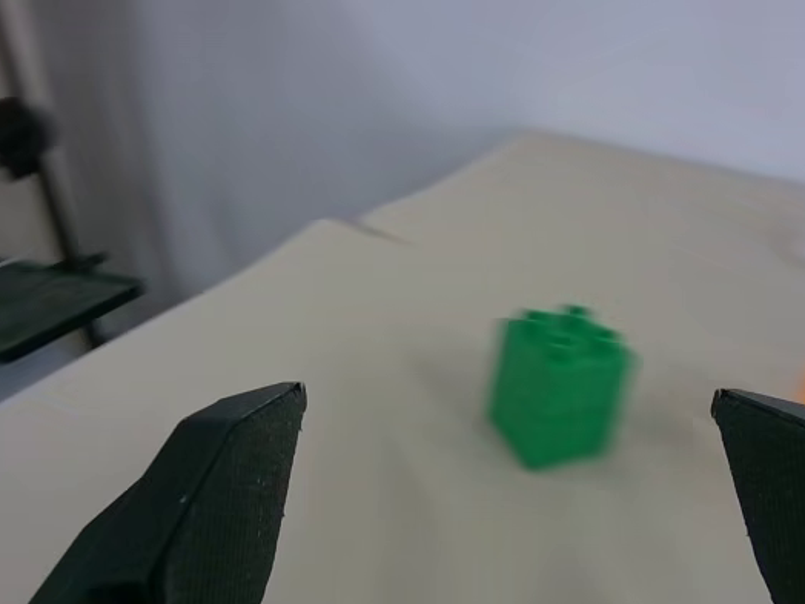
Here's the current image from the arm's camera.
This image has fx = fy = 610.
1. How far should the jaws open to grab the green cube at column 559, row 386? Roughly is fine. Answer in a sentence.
The green cube at column 559, row 386 has a width of 5 cm.
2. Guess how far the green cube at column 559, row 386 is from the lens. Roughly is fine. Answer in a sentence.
The distance between the lens and the green cube at column 559, row 386 is 19 cm.
